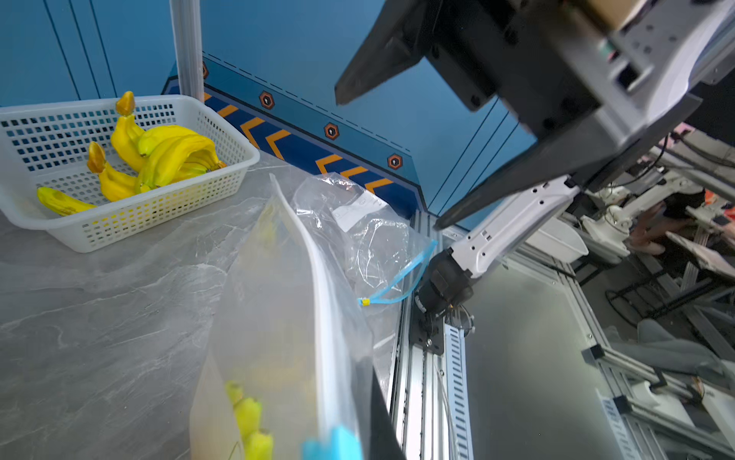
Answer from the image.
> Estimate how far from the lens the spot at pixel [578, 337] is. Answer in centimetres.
67 cm
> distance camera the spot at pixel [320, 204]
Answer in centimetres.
50 cm
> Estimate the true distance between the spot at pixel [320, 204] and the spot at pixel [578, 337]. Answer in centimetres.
73 cm
